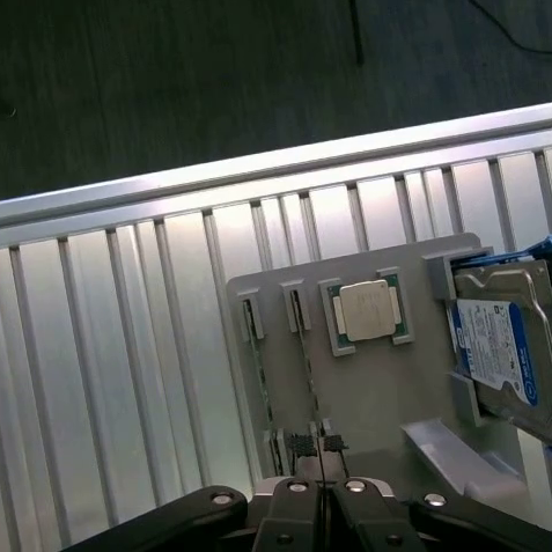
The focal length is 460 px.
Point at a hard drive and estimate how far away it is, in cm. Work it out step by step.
Position in the image: (535, 361)
Edges: (514, 262), (551, 446)
Size in pixels = sqrt((551 - 514)^2 + (446 - 262)^2) = 188 px
True size: about 10.0 cm
Distance from the camera = focal length * true size / size in pixels = 460 * 10.0 / 188 = 24.5 cm
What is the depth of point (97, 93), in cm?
122.1
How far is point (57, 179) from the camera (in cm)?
120.0
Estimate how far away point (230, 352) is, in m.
0.367
